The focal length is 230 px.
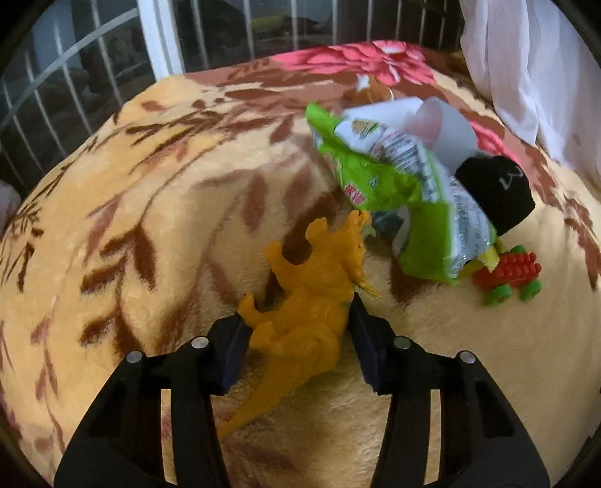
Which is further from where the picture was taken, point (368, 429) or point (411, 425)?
point (368, 429)

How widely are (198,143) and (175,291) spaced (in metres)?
0.15

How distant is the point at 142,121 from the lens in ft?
0.78

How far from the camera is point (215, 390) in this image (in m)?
0.06

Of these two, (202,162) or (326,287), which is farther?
(202,162)

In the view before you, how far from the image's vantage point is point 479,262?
0.294 feet

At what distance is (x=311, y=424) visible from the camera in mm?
83

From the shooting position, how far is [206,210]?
0.15 metres

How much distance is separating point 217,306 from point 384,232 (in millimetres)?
101

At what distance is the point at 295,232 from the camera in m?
0.14

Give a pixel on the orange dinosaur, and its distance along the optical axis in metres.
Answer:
[308, 312], 0.095 metres

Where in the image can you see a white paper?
(447, 128)

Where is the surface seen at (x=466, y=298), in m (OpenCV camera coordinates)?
(0.103, 0.034, 0.115)

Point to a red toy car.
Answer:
[507, 274]

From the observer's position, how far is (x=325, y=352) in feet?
0.29

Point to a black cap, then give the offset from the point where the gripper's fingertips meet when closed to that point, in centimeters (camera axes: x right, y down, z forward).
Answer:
[496,192], offset (12.6, -6.9, -2.3)

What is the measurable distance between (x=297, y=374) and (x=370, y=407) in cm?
4.2

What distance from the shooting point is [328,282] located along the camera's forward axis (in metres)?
0.10

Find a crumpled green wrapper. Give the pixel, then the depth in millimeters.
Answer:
(394, 188), 99 millimeters

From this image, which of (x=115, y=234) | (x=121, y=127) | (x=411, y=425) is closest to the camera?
(x=411, y=425)

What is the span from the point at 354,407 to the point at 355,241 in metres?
0.08

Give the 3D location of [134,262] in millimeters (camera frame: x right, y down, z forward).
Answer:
(-109, 12, 122)
